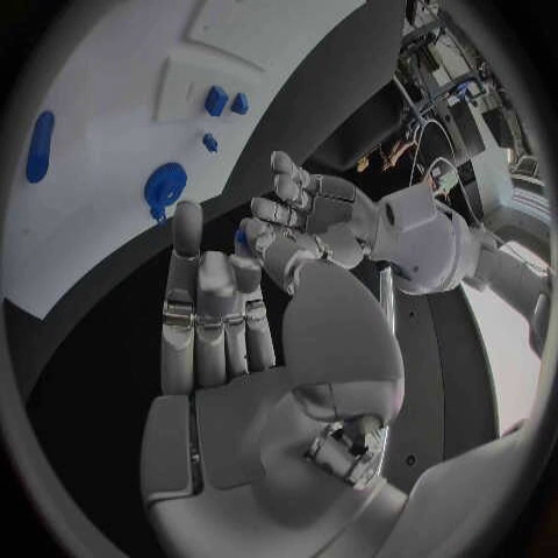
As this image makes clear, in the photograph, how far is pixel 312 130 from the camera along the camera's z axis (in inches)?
15.24

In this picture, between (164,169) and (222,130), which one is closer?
(164,169)

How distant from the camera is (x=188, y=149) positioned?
16.0 cm

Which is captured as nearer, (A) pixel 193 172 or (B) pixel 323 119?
(A) pixel 193 172

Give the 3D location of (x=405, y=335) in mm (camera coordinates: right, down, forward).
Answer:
(1635, 568, 1490)

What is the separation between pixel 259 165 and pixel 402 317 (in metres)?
2.19

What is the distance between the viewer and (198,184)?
242mm

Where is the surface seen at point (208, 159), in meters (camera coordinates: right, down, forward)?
(-0.105, -0.153, 0.210)

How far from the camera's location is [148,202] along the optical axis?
159 millimetres

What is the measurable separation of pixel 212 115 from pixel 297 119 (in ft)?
0.84

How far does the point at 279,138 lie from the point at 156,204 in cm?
29.7

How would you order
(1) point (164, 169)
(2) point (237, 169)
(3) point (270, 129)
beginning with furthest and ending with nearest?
(2) point (237, 169) → (3) point (270, 129) → (1) point (164, 169)

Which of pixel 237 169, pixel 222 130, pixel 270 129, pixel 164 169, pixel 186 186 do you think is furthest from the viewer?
pixel 237 169

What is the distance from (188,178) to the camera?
209 mm

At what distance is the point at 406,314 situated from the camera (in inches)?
61.53

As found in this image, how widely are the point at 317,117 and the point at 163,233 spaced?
0.45 m

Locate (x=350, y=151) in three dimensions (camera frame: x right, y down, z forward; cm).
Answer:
(73.5, -97.7, 120.6)

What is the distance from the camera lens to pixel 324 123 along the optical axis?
0.39 metres

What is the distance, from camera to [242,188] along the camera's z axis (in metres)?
0.43

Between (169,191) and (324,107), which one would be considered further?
(324,107)

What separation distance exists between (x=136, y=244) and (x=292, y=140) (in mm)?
426

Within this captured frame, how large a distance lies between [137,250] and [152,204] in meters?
0.13

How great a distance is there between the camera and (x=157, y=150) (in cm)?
12.3
